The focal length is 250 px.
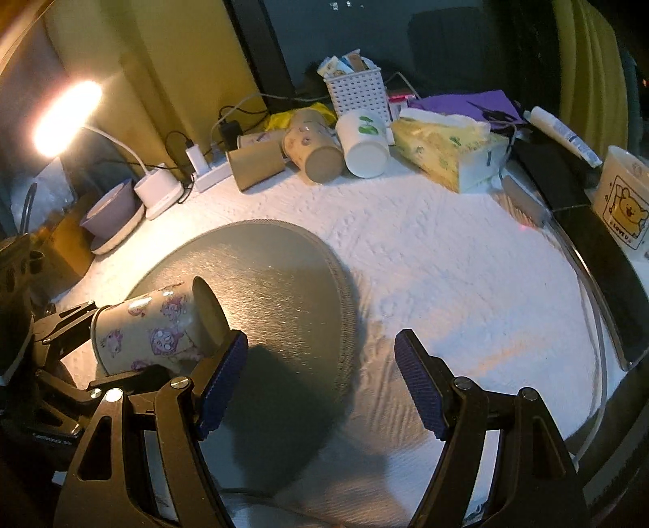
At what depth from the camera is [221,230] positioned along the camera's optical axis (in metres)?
0.301

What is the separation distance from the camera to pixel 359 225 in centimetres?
23.6

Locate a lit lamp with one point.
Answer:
[65, 118]

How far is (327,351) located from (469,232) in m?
0.154

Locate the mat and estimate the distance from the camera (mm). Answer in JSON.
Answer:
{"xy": [276, 276], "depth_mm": 215}

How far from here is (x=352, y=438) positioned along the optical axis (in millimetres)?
116

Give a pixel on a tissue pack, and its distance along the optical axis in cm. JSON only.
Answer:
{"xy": [446, 146], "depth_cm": 20.7}

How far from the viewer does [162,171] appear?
0.431 meters

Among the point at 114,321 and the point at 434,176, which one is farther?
the point at 434,176

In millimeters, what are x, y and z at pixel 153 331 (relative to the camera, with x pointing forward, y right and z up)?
(113, -93, -36)

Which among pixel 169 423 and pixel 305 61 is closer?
pixel 169 423

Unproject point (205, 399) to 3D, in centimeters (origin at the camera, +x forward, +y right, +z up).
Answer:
(6.6, -3.7, -4.3)

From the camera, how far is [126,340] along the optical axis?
10.8 centimetres

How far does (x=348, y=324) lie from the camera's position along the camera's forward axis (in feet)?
0.543

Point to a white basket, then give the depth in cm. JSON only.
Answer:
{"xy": [357, 91], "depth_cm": 35.1}

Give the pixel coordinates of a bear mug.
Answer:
[625,199]

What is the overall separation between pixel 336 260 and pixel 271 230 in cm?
9.3

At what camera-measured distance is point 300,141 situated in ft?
0.957

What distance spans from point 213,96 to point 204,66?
0.073m

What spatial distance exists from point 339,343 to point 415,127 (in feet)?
0.783

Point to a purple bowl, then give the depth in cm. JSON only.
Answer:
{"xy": [109, 211], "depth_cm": 36.4}

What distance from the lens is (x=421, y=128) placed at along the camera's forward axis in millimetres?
228

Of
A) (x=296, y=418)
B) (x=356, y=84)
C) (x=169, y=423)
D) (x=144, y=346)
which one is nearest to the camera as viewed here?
(x=169, y=423)
